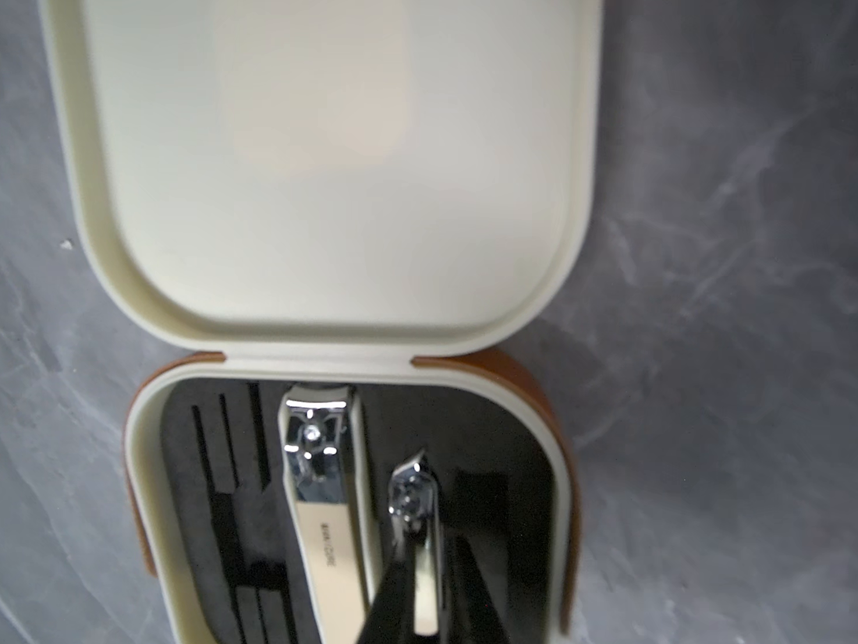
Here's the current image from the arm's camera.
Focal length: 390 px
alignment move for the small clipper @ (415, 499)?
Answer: right: 0.1 cm and up: 1.5 cm
